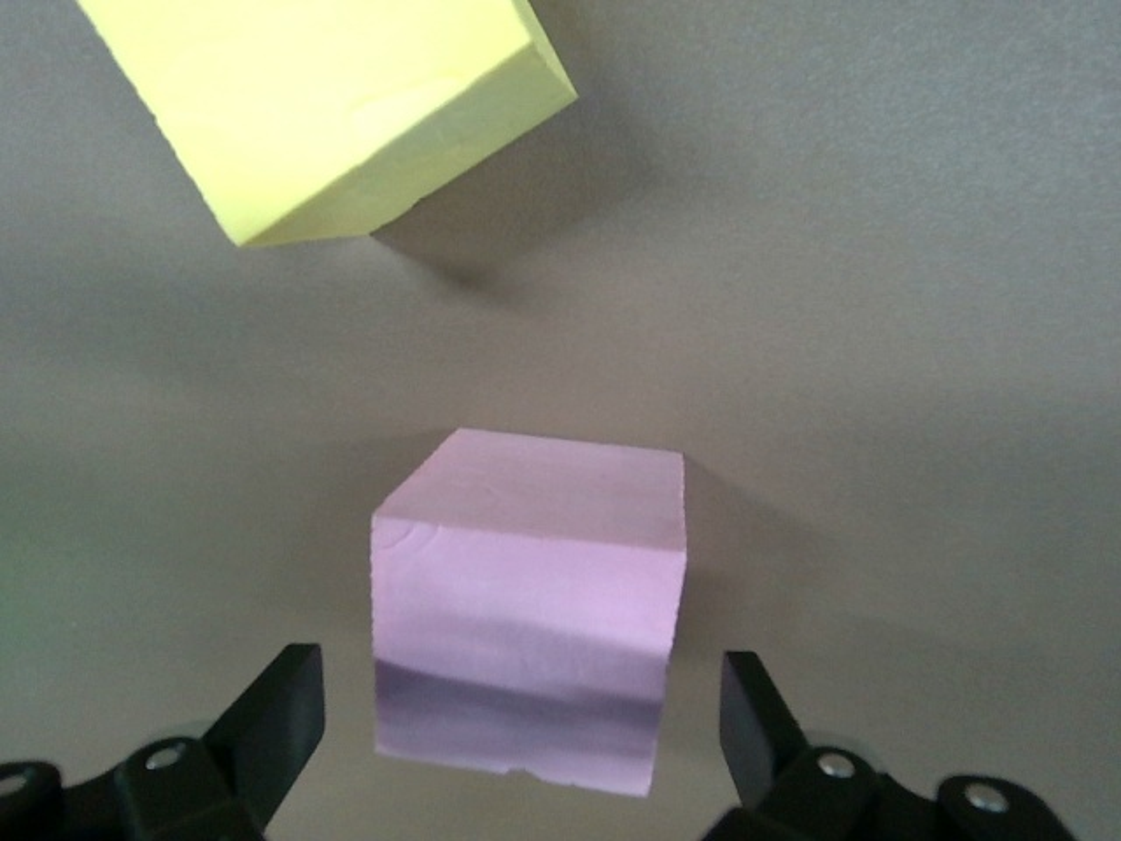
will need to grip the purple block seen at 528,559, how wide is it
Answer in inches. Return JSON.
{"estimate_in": 2.3}
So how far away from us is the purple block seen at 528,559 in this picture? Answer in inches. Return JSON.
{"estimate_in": 5.0}
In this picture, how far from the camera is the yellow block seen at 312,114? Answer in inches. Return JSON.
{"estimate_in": 4.4}
